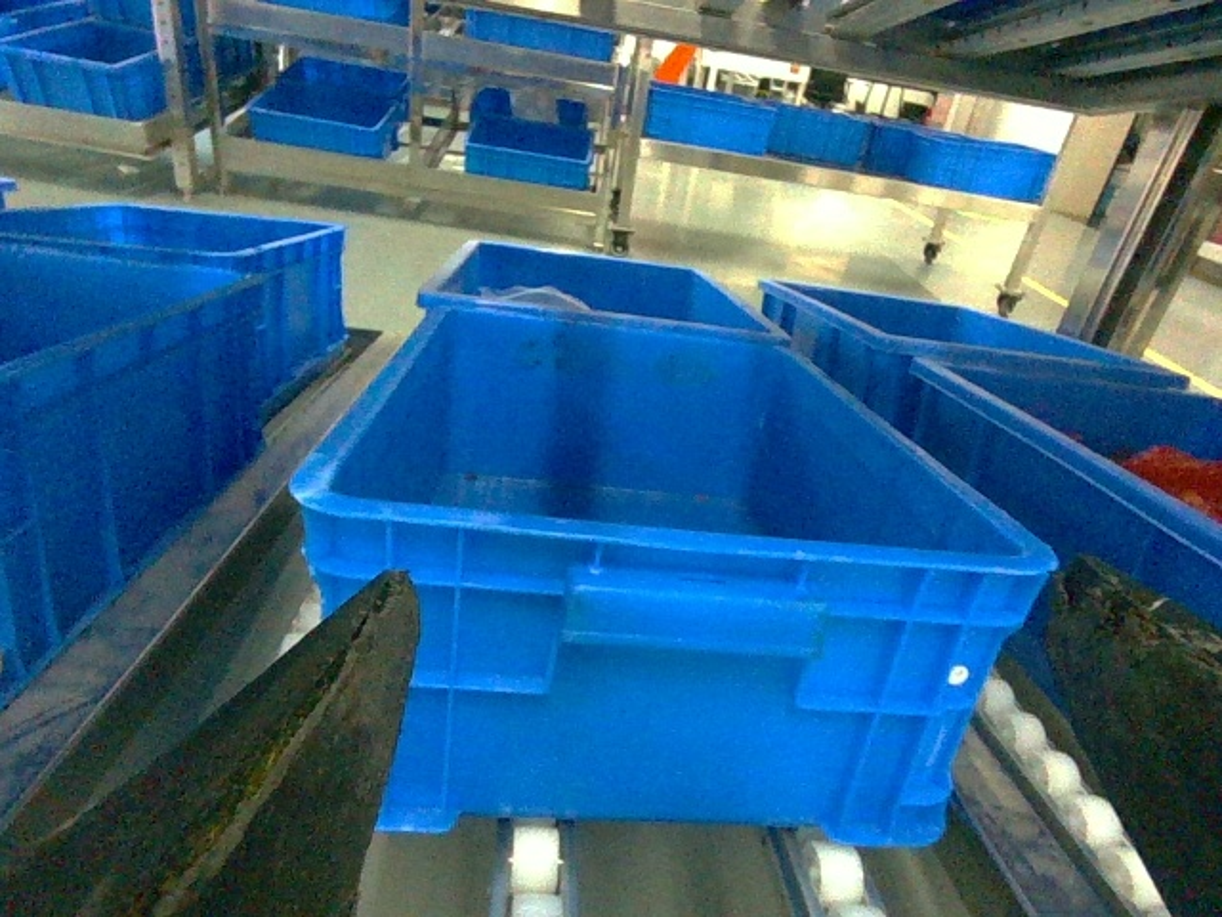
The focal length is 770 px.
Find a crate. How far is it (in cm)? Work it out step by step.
Pixel: (650, 554)
Edges: (311, 565), (1038, 586)
Size in the image = sqrt((1038 - 311)**2 + (586 - 565)**2) = 727 px
Actual size ~ 29.8 cm
Distance = focal length * actual size / size in the image = 770 * 29.8 / 727 = 31.6 cm
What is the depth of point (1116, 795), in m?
0.08
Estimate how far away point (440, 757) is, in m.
0.33
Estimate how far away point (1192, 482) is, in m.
0.71
